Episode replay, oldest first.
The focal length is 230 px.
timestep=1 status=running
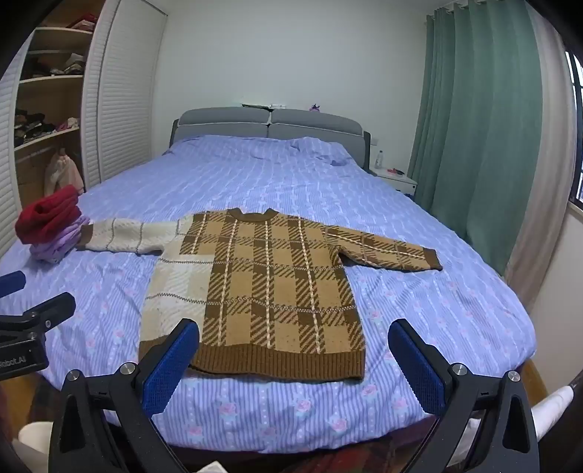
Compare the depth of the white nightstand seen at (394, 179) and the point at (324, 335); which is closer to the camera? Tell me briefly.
Closer: the point at (324, 335)
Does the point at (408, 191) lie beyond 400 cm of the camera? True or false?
False.
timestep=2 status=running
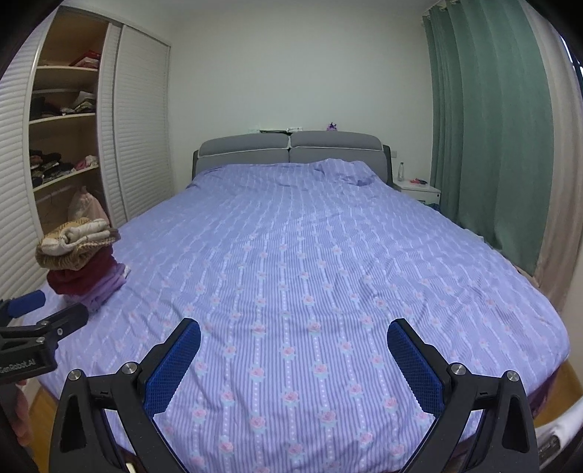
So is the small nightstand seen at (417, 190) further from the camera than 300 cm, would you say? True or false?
False.
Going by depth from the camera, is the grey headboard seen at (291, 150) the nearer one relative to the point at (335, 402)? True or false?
False.
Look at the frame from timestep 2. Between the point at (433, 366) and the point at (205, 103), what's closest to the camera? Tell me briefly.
Looks like the point at (433, 366).
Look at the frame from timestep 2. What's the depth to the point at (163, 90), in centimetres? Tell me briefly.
Around 187 cm.
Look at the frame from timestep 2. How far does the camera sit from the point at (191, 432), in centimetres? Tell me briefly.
Somewhere near 22 cm.
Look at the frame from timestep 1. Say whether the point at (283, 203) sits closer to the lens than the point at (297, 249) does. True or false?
False.
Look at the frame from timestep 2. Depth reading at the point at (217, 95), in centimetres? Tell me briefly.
About 201 cm from the camera.
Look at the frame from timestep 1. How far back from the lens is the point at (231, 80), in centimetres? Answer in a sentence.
I'd estimate 188 cm.
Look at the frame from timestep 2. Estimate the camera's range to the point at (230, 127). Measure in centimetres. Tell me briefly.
Maybe 215 cm.
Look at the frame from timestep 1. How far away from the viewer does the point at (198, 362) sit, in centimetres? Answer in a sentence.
It's roughly 26 cm from the lens.
